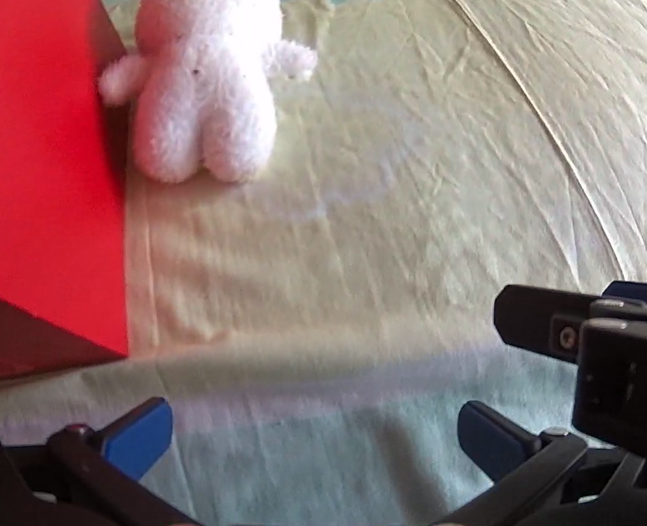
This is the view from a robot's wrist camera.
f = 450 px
**How far back from the lens is the red cardboard box located at 13,181? Measure in cm. Digits only.**
11.8

**Report the depth value at point 105,406. Measure in cm. Digits only.**
17.5

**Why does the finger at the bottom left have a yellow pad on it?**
The pad on that finger is blue, not yellow.

**Checking: how far is the red cardboard box located at 13,181 from the white plush rabbit located at 207,71? Measure in cm. Digits only.**
9.8

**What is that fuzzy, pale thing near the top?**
a plush toy

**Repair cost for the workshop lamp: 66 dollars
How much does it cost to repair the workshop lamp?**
66 dollars

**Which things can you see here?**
plush toy, red box, cloth, black gripper parts

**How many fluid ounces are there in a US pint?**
16 fluid ounces

